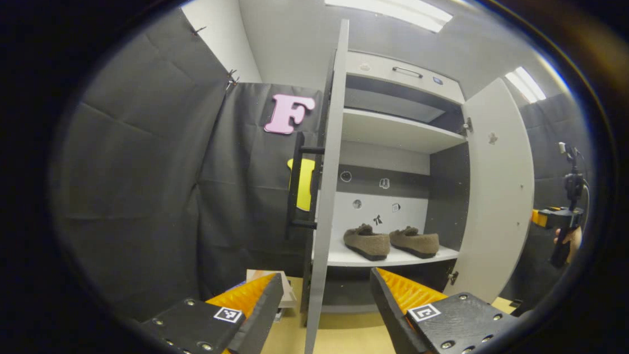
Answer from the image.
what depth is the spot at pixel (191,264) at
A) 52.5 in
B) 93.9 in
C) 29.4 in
C)
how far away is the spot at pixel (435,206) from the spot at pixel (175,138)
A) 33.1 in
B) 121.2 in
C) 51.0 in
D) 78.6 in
C)
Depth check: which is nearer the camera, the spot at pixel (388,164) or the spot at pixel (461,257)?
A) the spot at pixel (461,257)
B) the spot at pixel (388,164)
A)
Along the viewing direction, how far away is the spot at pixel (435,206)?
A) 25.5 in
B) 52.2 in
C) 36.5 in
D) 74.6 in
A)
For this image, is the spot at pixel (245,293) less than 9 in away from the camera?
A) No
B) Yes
B)
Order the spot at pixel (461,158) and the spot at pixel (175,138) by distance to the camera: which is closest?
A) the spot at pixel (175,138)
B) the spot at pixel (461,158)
B)
